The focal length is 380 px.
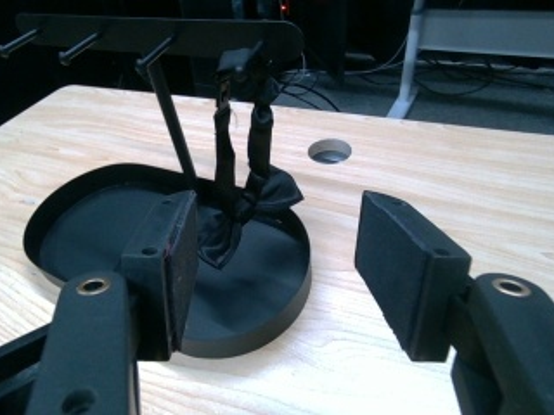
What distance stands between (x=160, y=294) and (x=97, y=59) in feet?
5.355

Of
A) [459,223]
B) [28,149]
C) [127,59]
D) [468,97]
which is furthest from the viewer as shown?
[468,97]

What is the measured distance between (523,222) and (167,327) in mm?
354

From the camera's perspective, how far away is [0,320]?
31.4 centimetres

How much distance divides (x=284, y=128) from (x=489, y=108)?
57.12 inches

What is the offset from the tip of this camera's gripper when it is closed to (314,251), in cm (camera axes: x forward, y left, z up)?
(22.5, -3.3, -3.3)

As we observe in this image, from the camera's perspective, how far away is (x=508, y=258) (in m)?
0.315

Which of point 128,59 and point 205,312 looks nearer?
point 205,312

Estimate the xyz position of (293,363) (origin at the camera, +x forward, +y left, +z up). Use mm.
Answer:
(266, -11, -110)

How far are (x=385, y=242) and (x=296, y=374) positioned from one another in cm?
20.1

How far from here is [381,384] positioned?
253 millimetres

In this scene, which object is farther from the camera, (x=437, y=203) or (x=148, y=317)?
(x=437, y=203)

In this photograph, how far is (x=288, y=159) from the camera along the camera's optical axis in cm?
43.9

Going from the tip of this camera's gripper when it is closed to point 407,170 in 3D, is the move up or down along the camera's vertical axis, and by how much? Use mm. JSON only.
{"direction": "up", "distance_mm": 45}

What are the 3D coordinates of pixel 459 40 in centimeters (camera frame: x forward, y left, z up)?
(147.1, -68.5, 63.1)

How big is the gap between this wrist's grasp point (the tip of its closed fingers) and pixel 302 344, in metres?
0.189

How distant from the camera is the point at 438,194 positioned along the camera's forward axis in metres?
0.374

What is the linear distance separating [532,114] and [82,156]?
167.5 cm

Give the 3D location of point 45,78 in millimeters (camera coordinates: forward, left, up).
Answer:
(1217, 789, 441)

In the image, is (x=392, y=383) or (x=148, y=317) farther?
(x=392, y=383)

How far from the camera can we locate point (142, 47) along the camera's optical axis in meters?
0.266

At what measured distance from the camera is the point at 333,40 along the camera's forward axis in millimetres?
1627

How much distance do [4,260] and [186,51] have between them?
298 mm

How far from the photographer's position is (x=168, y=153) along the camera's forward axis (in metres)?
0.480

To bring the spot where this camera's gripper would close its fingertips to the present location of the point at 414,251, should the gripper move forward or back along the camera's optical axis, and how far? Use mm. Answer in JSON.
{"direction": "back", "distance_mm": 34}

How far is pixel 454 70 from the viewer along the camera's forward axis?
187.3 cm

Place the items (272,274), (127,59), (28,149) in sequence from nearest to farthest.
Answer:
(272,274) → (28,149) → (127,59)
